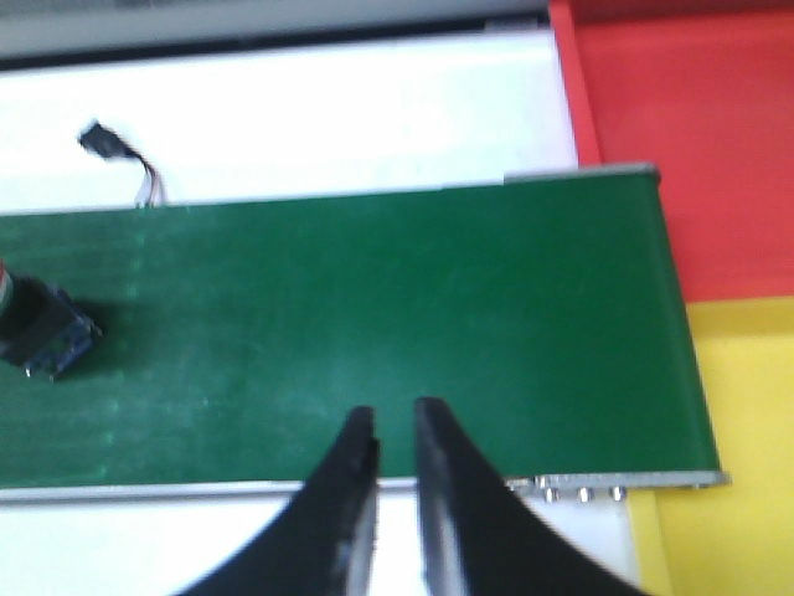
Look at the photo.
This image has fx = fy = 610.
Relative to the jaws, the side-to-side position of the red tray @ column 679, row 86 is 185 mm right.
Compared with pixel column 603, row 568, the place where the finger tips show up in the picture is higher.
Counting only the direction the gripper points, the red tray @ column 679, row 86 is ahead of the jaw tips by 333 mm.
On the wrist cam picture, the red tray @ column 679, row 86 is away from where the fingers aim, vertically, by 50 mm up.
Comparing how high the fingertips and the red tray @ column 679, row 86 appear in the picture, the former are lower.
